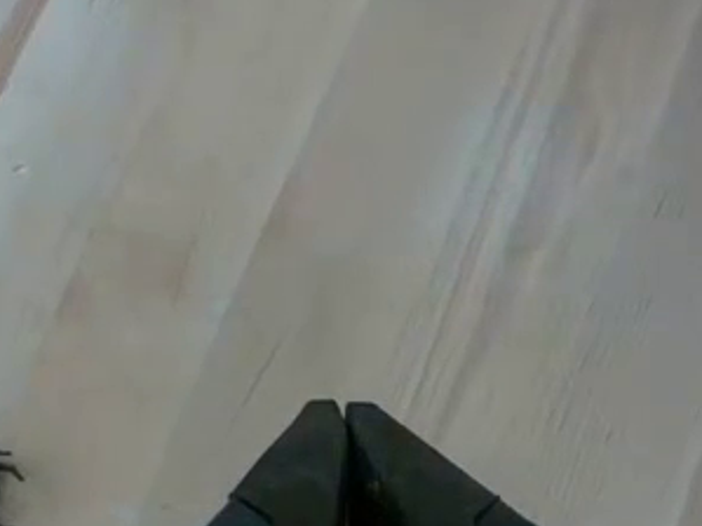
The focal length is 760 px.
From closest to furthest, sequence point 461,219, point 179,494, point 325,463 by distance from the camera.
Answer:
point 325,463, point 179,494, point 461,219

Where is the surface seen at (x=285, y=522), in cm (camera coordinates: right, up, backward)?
(-0.6, -2.3, -6.7)

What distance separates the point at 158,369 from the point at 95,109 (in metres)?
0.078

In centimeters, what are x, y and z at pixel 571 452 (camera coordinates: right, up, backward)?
(5.9, -5.1, -20.9)

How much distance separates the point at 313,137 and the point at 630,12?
10.0cm

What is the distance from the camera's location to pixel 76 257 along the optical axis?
0.209 meters

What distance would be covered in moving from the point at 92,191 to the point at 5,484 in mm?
85

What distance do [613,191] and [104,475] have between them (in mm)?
162

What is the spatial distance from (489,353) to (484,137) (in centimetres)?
6.2

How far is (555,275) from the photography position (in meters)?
0.218

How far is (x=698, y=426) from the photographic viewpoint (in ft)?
0.697

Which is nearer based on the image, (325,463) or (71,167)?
(325,463)

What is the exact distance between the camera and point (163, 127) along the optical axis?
218mm

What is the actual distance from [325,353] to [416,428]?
0.105 ft

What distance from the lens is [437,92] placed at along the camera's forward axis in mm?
226

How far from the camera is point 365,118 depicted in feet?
0.731

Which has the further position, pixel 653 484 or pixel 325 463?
pixel 653 484

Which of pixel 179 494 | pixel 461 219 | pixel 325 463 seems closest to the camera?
pixel 325 463

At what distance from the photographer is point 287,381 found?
20.7cm

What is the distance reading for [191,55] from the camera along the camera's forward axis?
223mm

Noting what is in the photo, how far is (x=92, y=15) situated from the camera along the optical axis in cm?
22.3

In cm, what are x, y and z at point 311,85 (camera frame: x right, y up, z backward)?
(-1.2, 5.1, -22.4)
